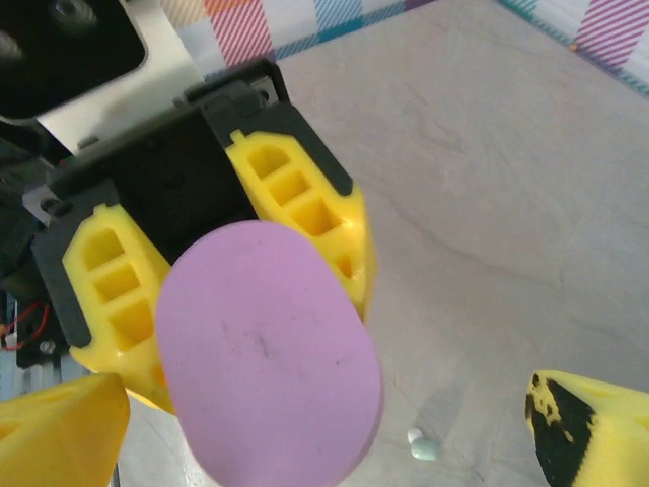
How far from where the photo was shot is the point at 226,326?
8.1 centimetres

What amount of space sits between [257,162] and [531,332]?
34.1 cm

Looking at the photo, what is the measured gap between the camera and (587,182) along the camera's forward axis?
441 millimetres

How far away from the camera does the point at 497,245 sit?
41.4cm

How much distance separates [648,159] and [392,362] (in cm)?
37.5

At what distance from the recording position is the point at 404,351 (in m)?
0.369

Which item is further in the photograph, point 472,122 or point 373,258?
point 472,122

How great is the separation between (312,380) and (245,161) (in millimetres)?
64

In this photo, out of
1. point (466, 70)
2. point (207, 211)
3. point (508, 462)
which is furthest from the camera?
point (466, 70)

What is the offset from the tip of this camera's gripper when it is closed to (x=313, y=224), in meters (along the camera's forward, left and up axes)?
(0.017, 0.003, 0.041)

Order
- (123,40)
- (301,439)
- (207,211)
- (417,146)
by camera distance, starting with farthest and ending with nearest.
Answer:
(417,146)
(207,211)
(123,40)
(301,439)

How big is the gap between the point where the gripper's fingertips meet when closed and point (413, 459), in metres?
0.278

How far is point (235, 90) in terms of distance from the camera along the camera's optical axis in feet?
0.417

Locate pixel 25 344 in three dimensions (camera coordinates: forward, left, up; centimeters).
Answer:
(41.5, 30.9, -10.5)

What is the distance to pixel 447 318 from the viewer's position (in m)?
0.380

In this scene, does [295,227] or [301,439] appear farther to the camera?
[295,227]

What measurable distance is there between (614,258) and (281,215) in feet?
1.356

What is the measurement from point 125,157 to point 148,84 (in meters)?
0.026

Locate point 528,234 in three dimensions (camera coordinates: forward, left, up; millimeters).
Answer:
(416, -219, 11)

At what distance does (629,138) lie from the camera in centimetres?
46.6

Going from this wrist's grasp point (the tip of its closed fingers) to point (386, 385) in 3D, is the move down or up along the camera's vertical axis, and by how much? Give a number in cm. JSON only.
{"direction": "down", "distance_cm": 9.0}

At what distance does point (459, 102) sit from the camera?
21.22 inches

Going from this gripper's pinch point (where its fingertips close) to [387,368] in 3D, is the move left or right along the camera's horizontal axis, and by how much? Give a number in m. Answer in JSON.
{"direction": "right", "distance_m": 0.061}

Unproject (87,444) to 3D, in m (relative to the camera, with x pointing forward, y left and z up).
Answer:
(0.079, 0.047, -0.040)

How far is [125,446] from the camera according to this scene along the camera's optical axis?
0.358 m

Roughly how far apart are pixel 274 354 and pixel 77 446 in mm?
41

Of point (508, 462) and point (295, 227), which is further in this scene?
point (508, 462)
